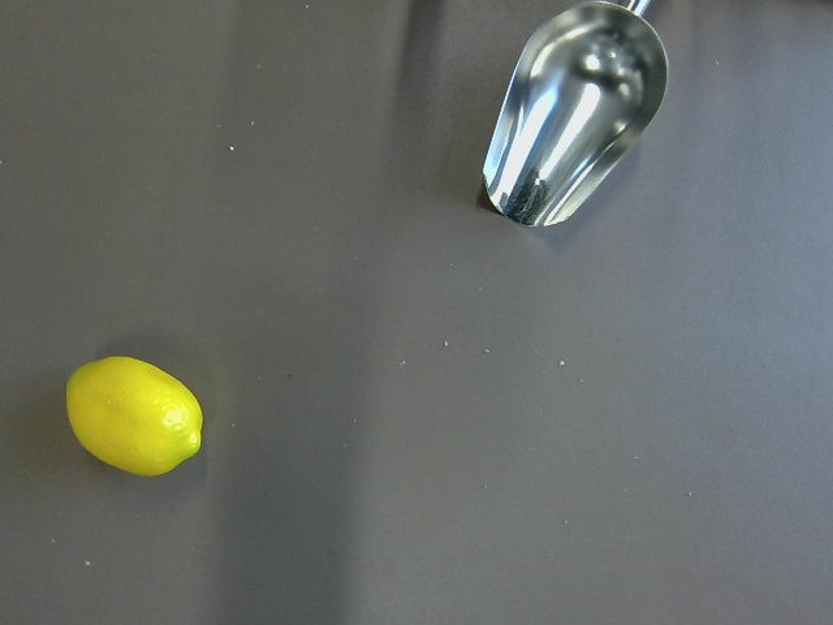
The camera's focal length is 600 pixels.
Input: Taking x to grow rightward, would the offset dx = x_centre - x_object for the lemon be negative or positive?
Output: positive
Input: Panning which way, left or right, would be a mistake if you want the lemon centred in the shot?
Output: right
